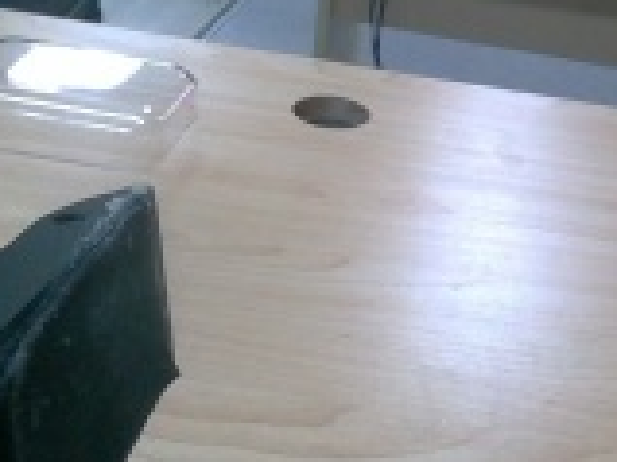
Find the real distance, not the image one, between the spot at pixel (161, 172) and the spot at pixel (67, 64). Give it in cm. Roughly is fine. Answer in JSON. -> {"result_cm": 9}
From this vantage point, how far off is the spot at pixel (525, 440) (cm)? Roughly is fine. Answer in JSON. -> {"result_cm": 31}
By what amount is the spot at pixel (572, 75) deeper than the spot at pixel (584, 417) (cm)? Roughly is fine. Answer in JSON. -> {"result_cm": 123}
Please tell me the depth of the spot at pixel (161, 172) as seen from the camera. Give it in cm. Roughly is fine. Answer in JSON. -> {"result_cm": 47}
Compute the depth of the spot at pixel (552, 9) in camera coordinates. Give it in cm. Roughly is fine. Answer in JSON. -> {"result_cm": 147}
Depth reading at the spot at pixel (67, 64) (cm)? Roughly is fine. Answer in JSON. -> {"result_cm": 50}
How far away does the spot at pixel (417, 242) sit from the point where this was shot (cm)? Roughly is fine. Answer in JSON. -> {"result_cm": 42}
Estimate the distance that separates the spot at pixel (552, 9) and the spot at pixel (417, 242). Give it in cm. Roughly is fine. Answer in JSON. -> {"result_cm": 119}
